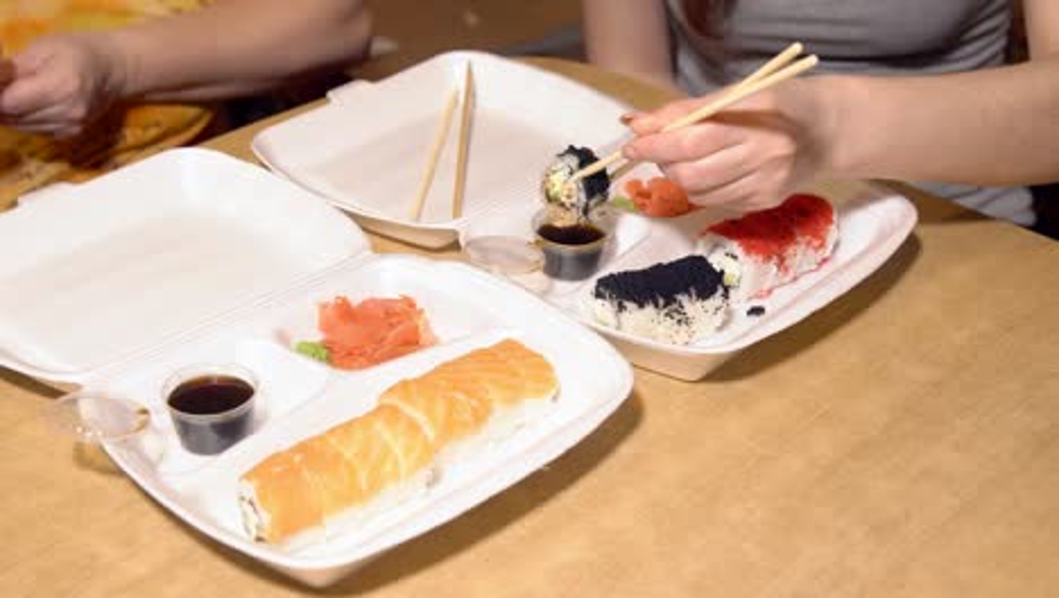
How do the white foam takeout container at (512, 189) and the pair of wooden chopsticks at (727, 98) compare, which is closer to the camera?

Going with the pair of wooden chopsticks.

